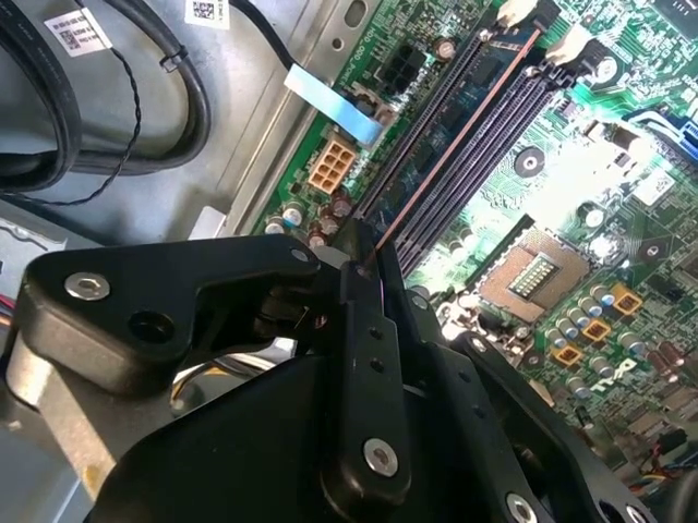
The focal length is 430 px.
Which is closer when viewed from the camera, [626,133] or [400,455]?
[400,455]

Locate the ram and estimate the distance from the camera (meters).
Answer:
(458, 135), 0.158 meters

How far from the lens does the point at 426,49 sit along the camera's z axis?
146 millimetres

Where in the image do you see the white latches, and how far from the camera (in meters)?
(567, 45), 0.133 meters

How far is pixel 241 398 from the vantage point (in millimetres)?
71

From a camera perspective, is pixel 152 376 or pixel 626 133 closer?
pixel 152 376

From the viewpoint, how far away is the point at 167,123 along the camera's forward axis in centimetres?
17.4

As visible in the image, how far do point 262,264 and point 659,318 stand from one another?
8.18 inches

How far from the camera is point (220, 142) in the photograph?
6.96 inches

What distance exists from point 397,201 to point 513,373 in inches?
3.22

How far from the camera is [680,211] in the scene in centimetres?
18.1

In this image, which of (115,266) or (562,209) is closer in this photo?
(115,266)

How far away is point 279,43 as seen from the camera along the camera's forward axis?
144 millimetres

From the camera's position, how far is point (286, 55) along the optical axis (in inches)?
5.63

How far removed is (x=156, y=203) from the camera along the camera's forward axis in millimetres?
189

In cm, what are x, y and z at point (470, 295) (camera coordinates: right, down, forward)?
(5.6, 1.6, 19.9)

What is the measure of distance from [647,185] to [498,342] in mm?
92

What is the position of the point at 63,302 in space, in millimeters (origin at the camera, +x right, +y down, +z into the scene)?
(-42, 6, 64)
